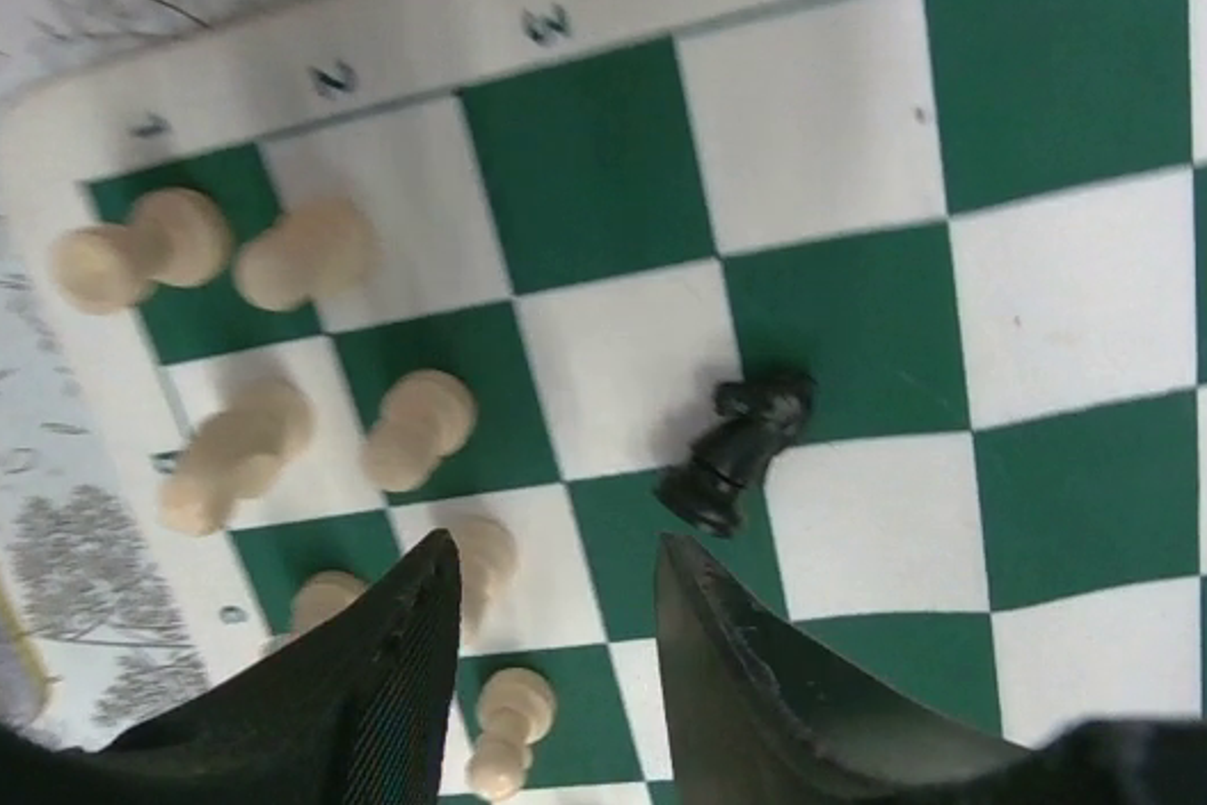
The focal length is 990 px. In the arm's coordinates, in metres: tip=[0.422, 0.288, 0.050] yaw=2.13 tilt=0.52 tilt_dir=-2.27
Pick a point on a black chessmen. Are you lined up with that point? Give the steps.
Black chessmen: pixel (760, 403)
Spot straight below the gripper: (599, 454)
Gap right in the image ≈ 0.029 m
Gap up in the image ≈ 0.014 m
Image right, in the arm's axes = (cos(yaw), sin(yaw)) = (cos(2.13), sin(2.13)) = (-0.531, 0.848)
Image up, in the arm's axes = (-sin(yaw), cos(yaw)) = (-0.848, -0.531)
Move = gap right · image right + gap up · image up = 0.029 · (-0.531, 0.848) + 0.014 · (-0.848, -0.531) = (-0.027, 0.017) m
New position = tip + move = (0.422, 0.288) + (-0.027, 0.017) = (0.395, 0.305) m
Distance to move = √((-0.027)² + 0.017²) = 0.032 m
Lined up (within 0.02 m)? 0.032 ≥ 0.02, so no
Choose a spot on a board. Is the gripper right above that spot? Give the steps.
Board: pixel (1043, 152)
Spot straight below the gripper: (599, 454)
Gap right in the image ≈ 0.069 m
Gap up in the image ≈ 0.056 m
Image right, in the arm's axes = (cos(yaw), sin(yaw)) = (cos(2.13), sin(2.13)) = (-0.531, 0.848)
Image up, in the arm's axes = (-sin(yaw), cos(yaw)) = (-0.848, -0.531)
Move = gap right · image right + gap up · image up = 0.069 · (-0.531, 0.848) + 0.056 · (-0.848, -0.531) = (-0.084, 0.029) m
New position = tip + move = (0.422, 0.288) + (-0.084, 0.029) = (0.338, 0.317) m
Distance to move = √((-0.084)² + 0.029²) = 0.089 m
Lined up (within 0.02 m)? 0.089 ≥ 0.02, so no
